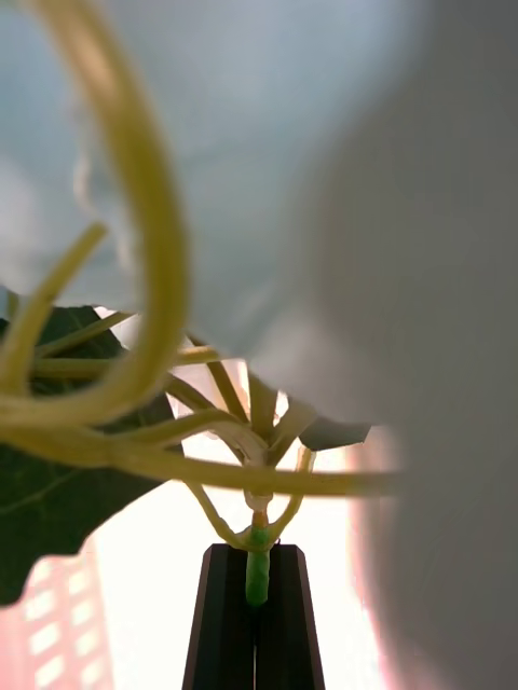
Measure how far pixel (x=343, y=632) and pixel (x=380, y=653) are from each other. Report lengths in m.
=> 0.028 m.
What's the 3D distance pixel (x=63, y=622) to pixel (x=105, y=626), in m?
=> 0.047 m.
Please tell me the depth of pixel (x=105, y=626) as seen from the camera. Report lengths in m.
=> 0.378 m.
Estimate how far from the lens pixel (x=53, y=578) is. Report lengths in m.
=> 0.347 m.
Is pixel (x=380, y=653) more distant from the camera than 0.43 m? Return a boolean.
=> False
